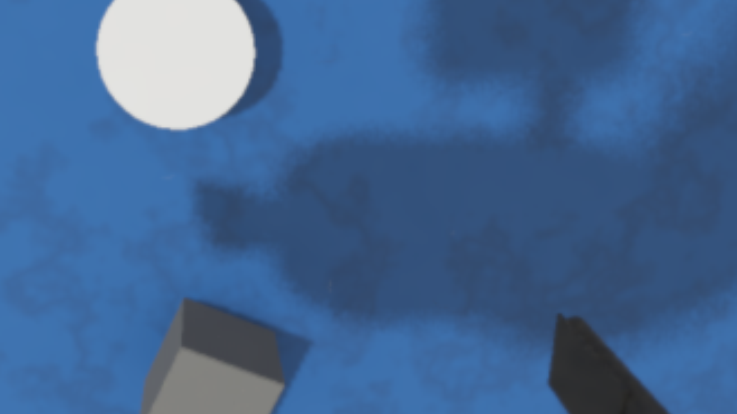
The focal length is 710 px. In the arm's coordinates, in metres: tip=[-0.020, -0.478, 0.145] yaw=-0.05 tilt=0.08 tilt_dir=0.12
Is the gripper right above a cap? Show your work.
Cap: at (175, 50)
Where the gripper would land: (228, 166)
Error right in the image: about -0.016 m
Error up in the image: about 0.040 m
Image right, in the arm's axes = (cos(yaw), sin(yaw)) = (cos(-0.05), sin(-0.05)) = (0.999, -0.050)
Image up, in the arm's axes = (-sin(yaw), cos(yaw)) = (0.050, 0.999)
Move = error right * image right + error up * image up = -0.016 * (0.999, -0.050) + 0.040 * (0.050, 0.999) = (-0.014, 0.041) m
New position = tip + move = (-0.020, -0.478) + (-0.014, 0.041) = (-0.034, -0.437) m
Distance to move = sqrt((-0.014)^2 + 0.041^2) = 0.043 m
Lined up (within 0.02 m)? 0.043 >= 0.02, so no
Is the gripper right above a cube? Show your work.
Cube: at (211, 388)
Where the gripper would land: (228, 166)
Error right in the image: about -0.006 m
Error up in the image: about -0.059 m
Image right, in the arm's axes = (cos(yaw), sin(yaw)) = (cos(-0.05), sin(-0.05)) = (0.999, -0.050)
Image up, in the arm's axes = (-sin(yaw), cos(yaw)) = (0.050, 0.999)
Move = error right * image right + error up * image up = -0.006 * (0.999, -0.050) + (-0.059) * (0.050, 0.999) = (-0.009, -0.059) m
New position = tip + move = (-0.020, -0.478) + (-0.009, -0.059) = (-0.029, -0.537) m
Distance to move = sqrt((-0.009)^2 + (-0.059)^2) = 0.060 m
Lined up (within 0.02 m)? 0.060 >= 0.02, so no
